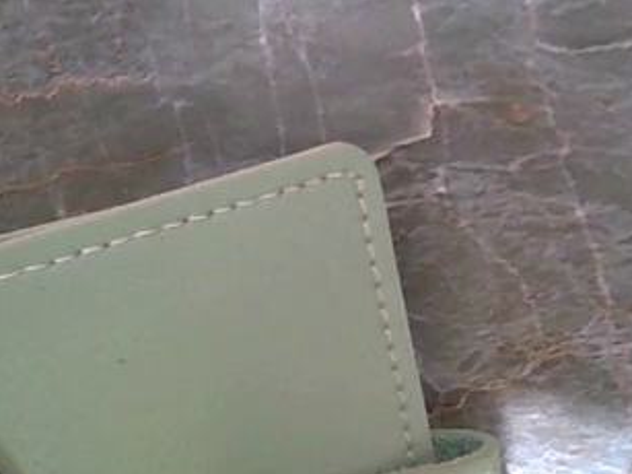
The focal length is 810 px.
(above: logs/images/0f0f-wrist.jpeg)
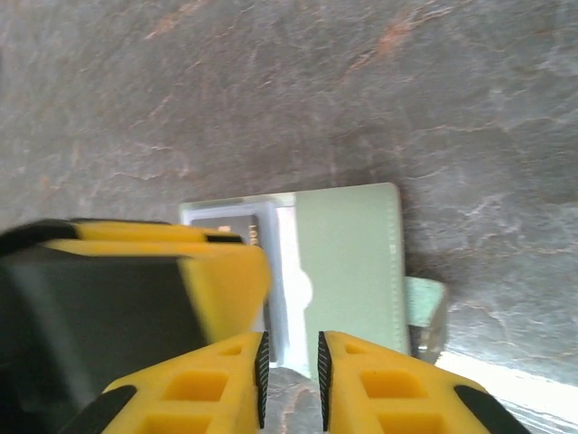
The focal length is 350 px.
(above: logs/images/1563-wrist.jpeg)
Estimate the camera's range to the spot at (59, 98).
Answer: about 33.6 cm
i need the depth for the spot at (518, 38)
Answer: about 13.3 cm
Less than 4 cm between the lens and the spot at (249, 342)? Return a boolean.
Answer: false
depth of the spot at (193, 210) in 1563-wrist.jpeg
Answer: about 23.2 cm
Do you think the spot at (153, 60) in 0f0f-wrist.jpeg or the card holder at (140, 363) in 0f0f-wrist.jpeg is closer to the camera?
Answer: the card holder at (140, 363) in 0f0f-wrist.jpeg
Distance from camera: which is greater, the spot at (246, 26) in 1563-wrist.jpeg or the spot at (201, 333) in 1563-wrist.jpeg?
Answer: the spot at (246, 26) in 1563-wrist.jpeg
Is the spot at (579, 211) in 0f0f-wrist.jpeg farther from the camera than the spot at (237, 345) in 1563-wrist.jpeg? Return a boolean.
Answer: true
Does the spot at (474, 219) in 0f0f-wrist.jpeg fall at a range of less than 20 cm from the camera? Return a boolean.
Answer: true
